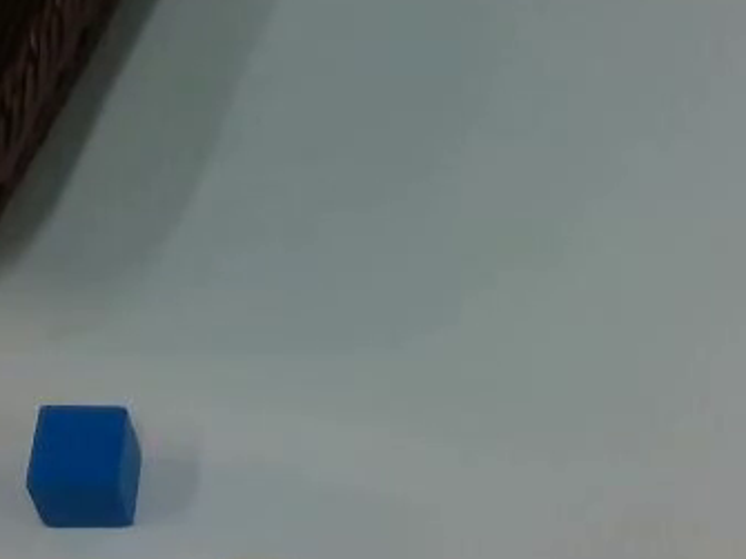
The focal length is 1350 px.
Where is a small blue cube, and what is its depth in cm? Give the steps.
Position in the image: (83, 466)
Opposite edges: (84, 406), (84, 526)
Apparent span = 526 - 406 = 120 px
Physical span ≈ 4.0 cm
Depth = focal length × physical span / apparent span = 1350 × 4.0 / 120 = 45.0 cm
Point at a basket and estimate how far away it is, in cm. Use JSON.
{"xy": [67, 32], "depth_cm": 51.1}
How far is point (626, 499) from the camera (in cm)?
45.3
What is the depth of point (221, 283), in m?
0.517
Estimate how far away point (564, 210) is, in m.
0.535
